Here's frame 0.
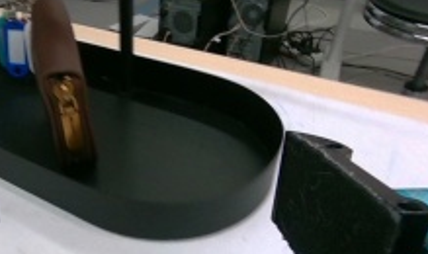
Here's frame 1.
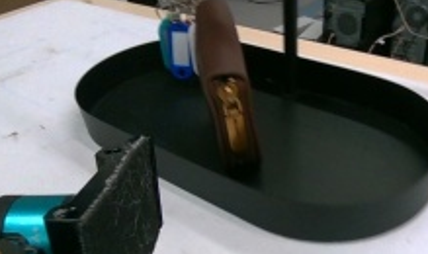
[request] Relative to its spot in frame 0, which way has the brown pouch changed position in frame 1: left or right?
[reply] right
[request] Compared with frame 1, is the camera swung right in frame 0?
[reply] yes
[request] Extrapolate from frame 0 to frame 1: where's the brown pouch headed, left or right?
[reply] right
